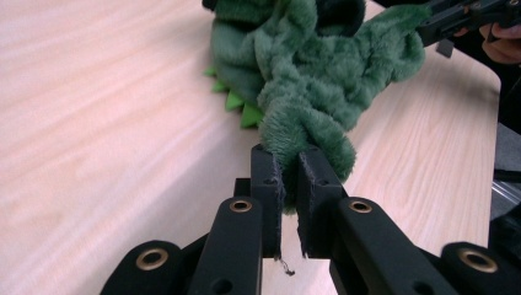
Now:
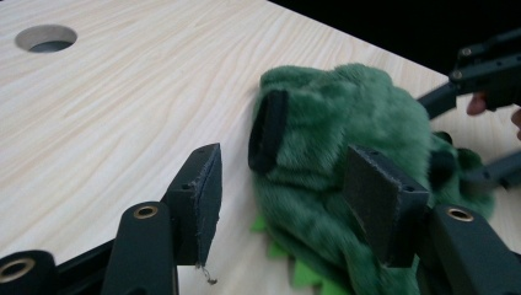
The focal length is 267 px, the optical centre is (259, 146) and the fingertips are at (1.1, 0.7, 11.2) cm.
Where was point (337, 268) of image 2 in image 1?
[257, 88]
